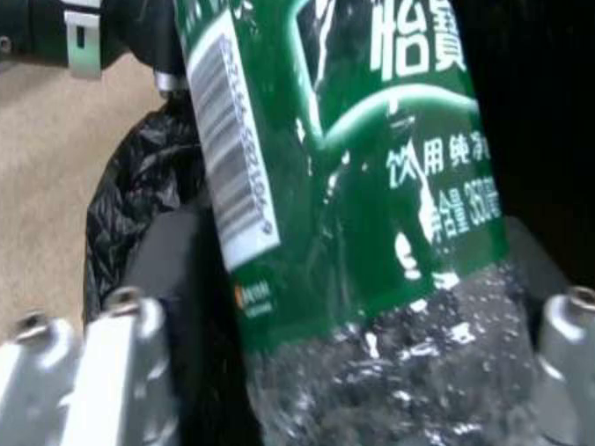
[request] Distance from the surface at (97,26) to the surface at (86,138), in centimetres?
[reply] Looks like 54.4 centimetres.
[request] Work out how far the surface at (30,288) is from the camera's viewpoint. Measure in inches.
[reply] Its depth is about 22.8 inches.
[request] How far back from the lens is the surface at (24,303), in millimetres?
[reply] Its depth is about 571 millimetres.
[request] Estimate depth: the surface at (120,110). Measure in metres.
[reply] Somewhere near 0.683 metres.
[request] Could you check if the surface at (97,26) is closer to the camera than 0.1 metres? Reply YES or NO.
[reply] NO
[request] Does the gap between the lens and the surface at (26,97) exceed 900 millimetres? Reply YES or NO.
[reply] NO
